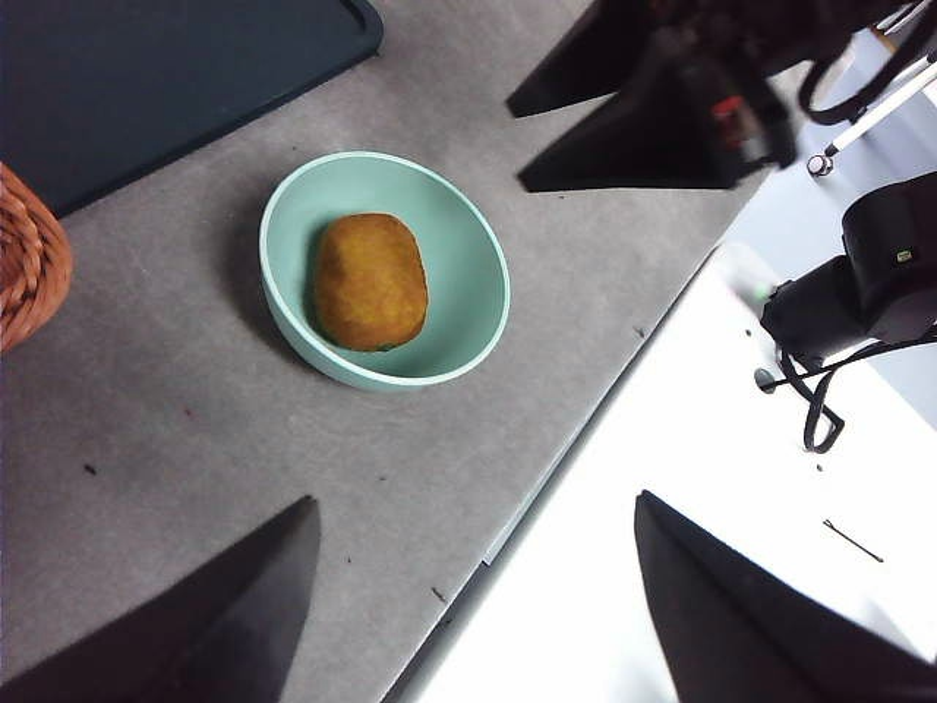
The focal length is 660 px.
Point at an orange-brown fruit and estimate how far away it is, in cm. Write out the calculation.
Position in the image: (369, 281)
Edge pixels: (364, 214), (375, 350)
Apparent span = √((375 − 364)² + (350 − 214)²) = 136 px
Physical span ≈ 6.7 cm
Distance from the camera = focal length × physical span ÷ apparent span = 660 × 6.7 ÷ 136 = 32.5 cm
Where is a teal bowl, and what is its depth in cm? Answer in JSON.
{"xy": [478, 248], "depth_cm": 34.7}
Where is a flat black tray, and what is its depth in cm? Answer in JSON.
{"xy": [147, 72], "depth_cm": 34.4}
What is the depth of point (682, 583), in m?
0.097
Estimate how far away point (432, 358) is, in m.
0.333
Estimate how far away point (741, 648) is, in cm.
8.2
